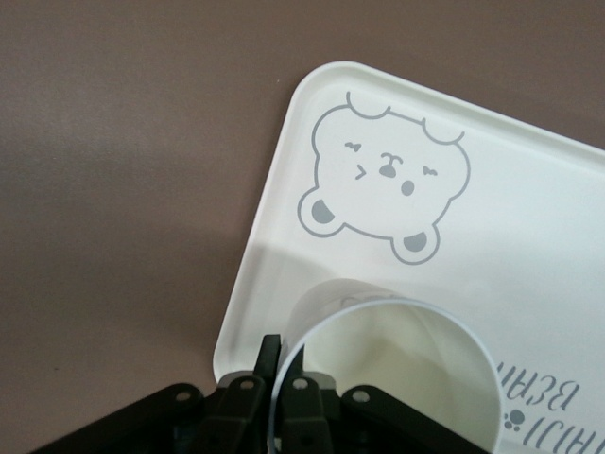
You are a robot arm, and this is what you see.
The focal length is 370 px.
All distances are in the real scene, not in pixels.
straight-line distance the point at (x=578, y=229) to the point at (x=396, y=263): 12.4 cm
measured depth of the point at (x=396, y=263): 23.5 cm
the point at (x=564, y=21) depth value: 23.0 cm
viewer distance to the point at (x=158, y=359): 23.4 cm
the point at (x=321, y=121) distance to camera: 22.3 cm
depth at the point at (x=264, y=87): 22.4 cm
the point at (x=578, y=229) depth value: 24.0 cm
